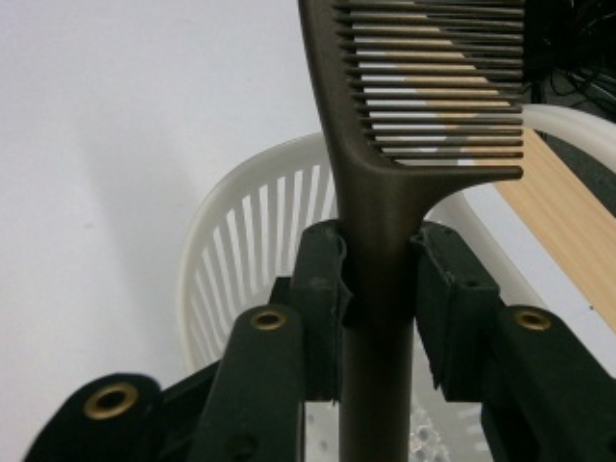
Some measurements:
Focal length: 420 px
* **depth at the dark brown comb at x=387, y=164:** 8.6 centimetres
* **distance point x=564, y=153 to the dark brown comb at x=387, y=164:** 145.2 centimetres
* **sensor-to-point x=295, y=89 distance:** 28.8 centimetres
